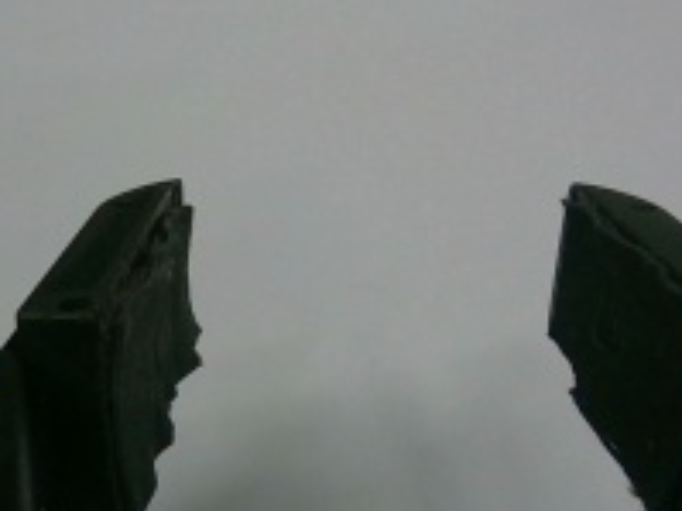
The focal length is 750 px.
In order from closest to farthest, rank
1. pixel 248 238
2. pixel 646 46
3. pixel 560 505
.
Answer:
pixel 560 505, pixel 248 238, pixel 646 46

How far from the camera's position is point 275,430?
182mm

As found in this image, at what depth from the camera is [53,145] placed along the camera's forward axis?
9.73 inches

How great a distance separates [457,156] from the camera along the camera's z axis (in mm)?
247

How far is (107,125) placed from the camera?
255mm

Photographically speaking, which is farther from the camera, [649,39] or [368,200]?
[649,39]

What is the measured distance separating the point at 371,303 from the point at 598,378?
0.113 metres

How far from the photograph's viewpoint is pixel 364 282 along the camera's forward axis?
212 millimetres

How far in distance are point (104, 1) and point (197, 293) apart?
0.539 ft

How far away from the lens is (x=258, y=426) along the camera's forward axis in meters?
0.183

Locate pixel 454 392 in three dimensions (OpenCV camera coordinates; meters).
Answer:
(0.028, 0.034, 0.190)

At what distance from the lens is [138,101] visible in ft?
0.864

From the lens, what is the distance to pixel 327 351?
0.197 m

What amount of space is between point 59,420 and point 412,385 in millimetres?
125

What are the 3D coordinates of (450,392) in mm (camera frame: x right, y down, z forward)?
(27, 34, 190)

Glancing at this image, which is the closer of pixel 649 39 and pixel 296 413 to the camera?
pixel 296 413

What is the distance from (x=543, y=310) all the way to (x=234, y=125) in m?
0.120

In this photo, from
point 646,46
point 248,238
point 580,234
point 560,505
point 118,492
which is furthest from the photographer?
point 646,46

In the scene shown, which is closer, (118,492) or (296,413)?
(118,492)

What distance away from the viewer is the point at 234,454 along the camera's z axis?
0.583ft

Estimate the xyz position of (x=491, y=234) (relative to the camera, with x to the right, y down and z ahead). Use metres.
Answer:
(0.045, -0.006, 0.225)

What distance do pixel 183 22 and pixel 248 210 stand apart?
0.111m
